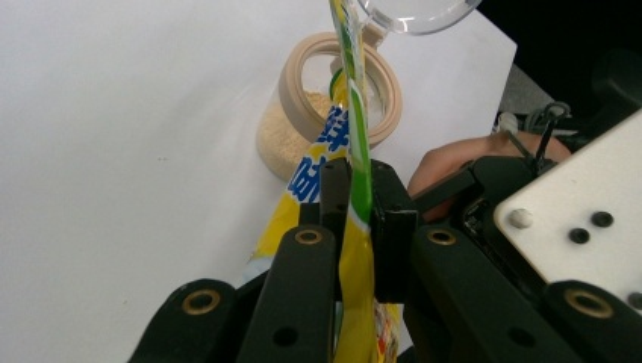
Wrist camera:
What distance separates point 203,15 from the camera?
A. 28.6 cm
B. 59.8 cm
A

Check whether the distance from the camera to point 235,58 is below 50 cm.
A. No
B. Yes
B

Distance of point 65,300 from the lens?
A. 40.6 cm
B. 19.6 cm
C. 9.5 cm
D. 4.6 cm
B

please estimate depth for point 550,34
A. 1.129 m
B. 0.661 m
A

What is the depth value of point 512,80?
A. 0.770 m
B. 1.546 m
B

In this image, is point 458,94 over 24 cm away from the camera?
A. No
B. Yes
B

